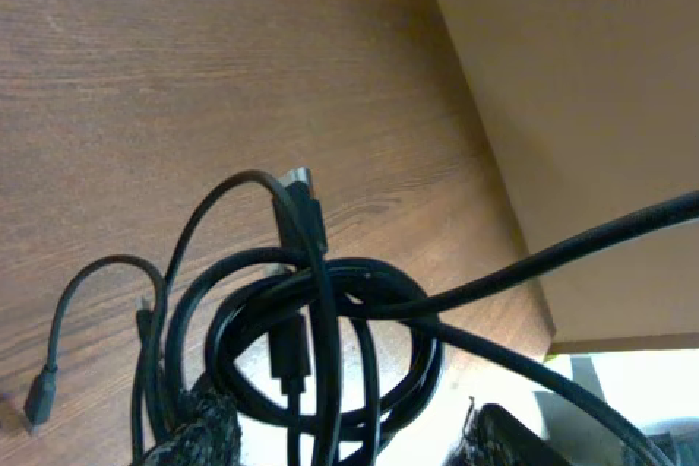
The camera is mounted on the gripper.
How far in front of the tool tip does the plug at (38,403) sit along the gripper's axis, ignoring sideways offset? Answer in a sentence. Along the gripper's pointing direction, the plug at (38,403) lies ahead of the fingertips by 13.4 cm.
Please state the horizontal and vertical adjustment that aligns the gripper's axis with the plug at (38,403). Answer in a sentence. The alignment correction needed for the plug at (38,403) in the end effector's frame is 18.7 cm left and 12.1 cm down.
